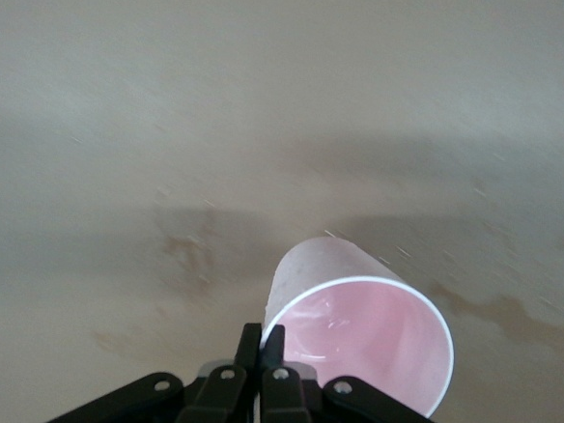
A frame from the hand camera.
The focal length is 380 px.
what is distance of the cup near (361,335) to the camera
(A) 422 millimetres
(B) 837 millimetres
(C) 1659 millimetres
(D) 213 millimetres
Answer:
D
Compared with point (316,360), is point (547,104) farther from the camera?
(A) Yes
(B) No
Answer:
A
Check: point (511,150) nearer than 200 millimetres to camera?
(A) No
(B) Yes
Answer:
A
